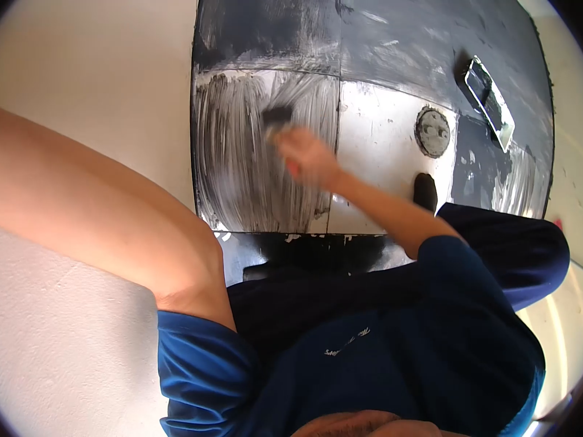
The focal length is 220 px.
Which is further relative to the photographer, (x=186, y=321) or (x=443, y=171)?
(x=443, y=171)

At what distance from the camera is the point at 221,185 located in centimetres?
50.8

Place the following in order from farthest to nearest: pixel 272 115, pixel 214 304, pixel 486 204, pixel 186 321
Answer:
pixel 486 204 → pixel 272 115 → pixel 214 304 → pixel 186 321

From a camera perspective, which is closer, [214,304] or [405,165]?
[214,304]

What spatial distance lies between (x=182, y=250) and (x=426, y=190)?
0.636 m

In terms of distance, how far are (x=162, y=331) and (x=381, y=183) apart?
1.836 feet

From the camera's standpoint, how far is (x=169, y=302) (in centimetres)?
15.4

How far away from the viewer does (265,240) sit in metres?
0.570

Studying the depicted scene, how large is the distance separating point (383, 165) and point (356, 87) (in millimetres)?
210

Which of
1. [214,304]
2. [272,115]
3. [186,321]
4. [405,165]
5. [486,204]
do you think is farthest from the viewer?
[486,204]

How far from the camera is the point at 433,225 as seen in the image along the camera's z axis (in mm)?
285

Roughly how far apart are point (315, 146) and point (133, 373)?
422 mm

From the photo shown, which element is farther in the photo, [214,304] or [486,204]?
[486,204]

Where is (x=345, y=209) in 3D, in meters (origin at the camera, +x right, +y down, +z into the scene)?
(0.142, -0.023, 0.574)

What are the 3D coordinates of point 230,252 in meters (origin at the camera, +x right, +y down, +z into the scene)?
(-0.161, 0.090, 0.572)

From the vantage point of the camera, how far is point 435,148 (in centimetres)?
51.9

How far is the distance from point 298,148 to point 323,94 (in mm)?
208

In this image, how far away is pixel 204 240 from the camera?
0.171 m

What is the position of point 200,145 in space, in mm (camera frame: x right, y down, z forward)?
(-210, -169, 468)

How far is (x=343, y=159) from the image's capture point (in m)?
0.516

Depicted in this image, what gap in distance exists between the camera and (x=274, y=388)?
17.6 cm

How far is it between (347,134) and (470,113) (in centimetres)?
49.1

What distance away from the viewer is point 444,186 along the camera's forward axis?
0.578m
